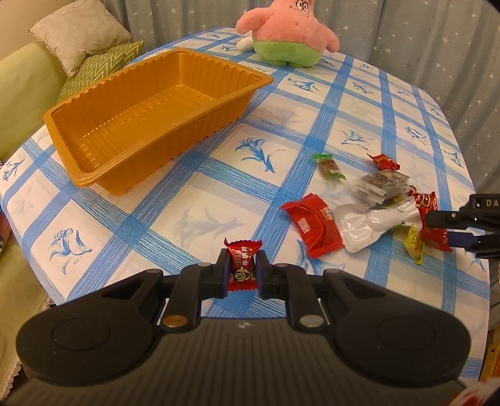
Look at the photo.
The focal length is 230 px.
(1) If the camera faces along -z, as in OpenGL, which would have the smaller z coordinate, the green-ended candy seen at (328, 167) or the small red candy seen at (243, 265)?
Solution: The green-ended candy.
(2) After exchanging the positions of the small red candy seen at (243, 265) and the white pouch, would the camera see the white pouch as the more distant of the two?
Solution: No.
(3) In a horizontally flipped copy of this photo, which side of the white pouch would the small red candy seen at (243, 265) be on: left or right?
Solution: Right.
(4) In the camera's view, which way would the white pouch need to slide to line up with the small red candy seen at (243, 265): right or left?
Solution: Left.
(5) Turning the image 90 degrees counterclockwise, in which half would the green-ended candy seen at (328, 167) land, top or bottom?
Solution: Top.
